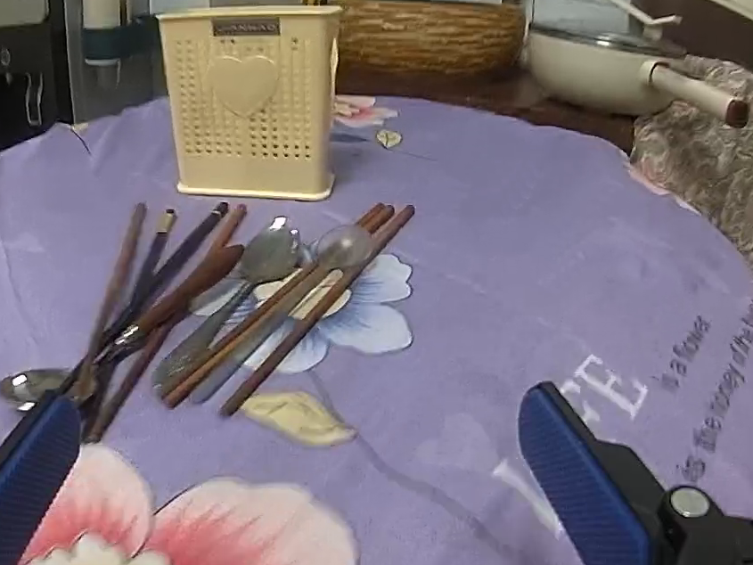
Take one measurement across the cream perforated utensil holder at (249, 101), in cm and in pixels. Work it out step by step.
True size ≈ 13.5 cm
Opposite edges: (168, 101), (333, 104)
Apparent size = sqrt((333 - 168)^2 + (104 - 101)^2) = 165 px
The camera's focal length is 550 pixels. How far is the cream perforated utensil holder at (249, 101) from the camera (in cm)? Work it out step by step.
Depth = focal length * true size / apparent size = 550 * 13.5 / 165 = 45.0 cm
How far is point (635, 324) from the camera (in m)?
0.264
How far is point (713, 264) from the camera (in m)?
0.325
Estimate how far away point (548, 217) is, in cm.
39.2
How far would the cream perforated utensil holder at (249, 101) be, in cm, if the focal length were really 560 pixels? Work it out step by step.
Depth = focal length * true size / apparent size = 560 * 13.5 / 165 = 45.8 cm
